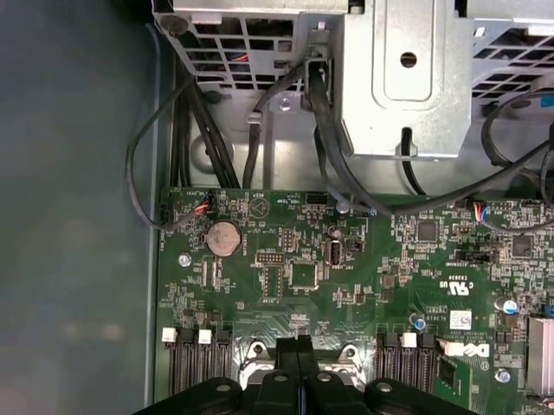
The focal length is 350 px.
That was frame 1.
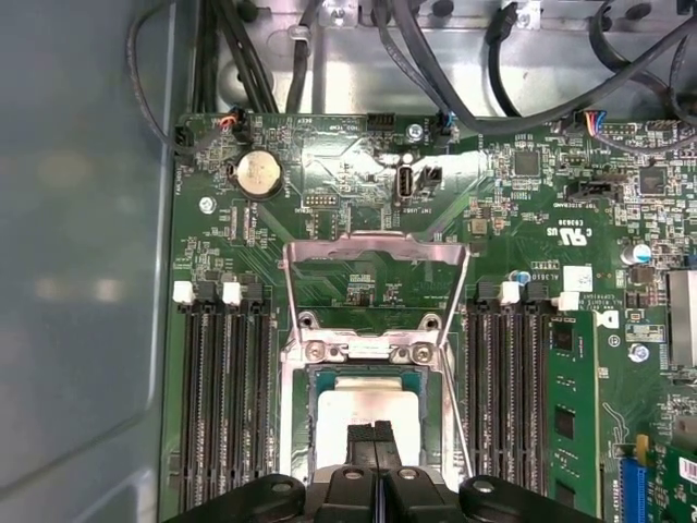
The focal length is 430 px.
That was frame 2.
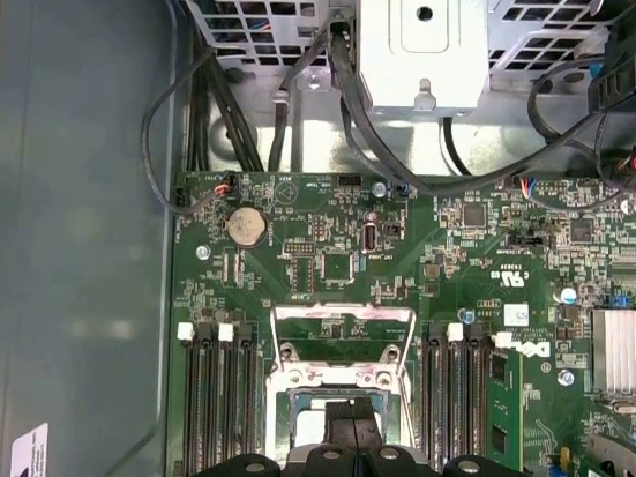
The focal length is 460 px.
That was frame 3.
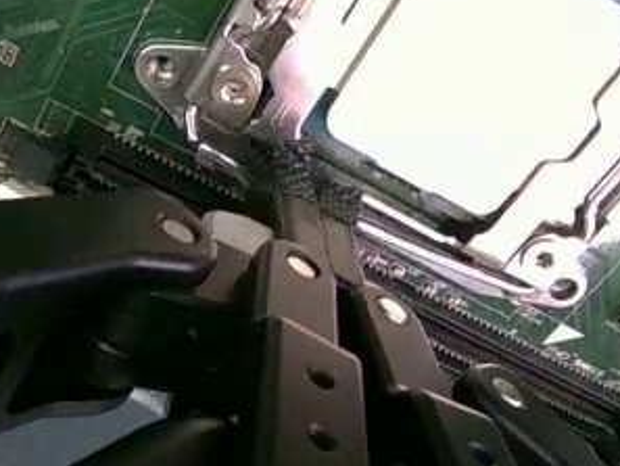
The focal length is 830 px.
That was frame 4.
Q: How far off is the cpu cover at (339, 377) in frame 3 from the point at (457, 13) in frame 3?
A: 0.175 m
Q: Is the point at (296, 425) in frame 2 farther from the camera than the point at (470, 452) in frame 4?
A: Yep
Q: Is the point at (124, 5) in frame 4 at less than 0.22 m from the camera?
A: Yep
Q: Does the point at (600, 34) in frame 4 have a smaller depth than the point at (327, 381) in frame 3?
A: Yep
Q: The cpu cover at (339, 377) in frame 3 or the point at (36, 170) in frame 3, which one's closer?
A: The point at (36, 170) in frame 3
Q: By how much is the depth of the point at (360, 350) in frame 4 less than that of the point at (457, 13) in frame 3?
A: 0.055 m
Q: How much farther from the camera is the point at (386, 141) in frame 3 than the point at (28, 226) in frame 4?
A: 0.170 m
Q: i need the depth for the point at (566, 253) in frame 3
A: 0.245 m
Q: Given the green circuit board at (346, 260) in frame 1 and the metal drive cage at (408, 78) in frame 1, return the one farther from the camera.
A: The green circuit board
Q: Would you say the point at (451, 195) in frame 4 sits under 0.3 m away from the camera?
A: Yep
